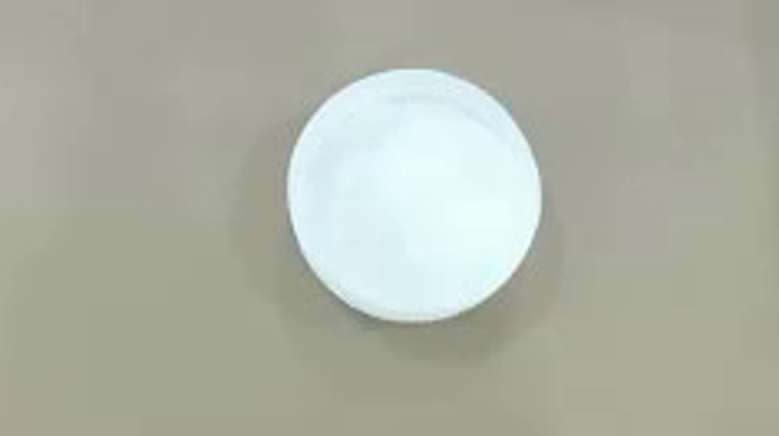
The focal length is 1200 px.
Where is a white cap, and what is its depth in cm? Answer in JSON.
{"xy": [414, 193], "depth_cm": 24.9}
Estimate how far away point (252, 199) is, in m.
0.258
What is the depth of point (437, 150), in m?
0.250
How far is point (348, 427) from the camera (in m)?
0.250
